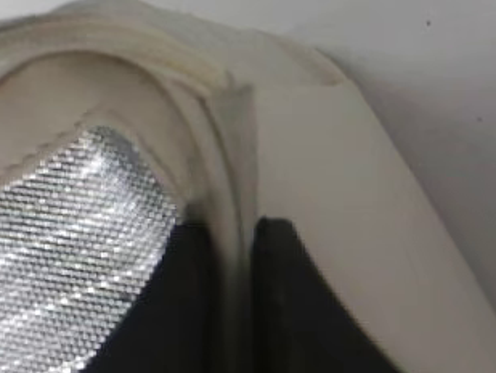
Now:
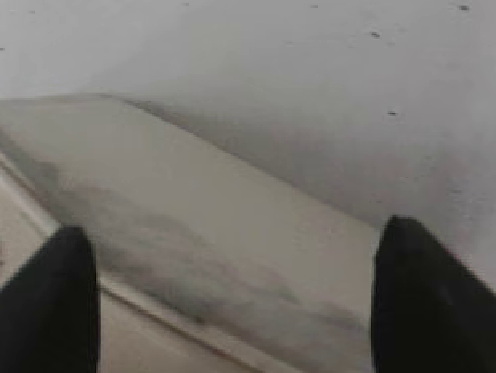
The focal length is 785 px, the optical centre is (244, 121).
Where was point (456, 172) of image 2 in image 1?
out of view
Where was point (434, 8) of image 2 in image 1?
out of view
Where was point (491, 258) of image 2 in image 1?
out of view
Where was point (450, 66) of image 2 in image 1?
out of view
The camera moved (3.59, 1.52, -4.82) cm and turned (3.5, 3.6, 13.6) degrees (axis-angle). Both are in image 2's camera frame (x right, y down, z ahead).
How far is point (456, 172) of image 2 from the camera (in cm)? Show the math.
In image 1: out of view, so can't triangulate
Depth by eye ≈ 23.0 cm
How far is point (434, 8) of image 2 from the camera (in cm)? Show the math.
In image 1: out of view, so can't triangulate
Depth by eye ≈ 22.7 cm
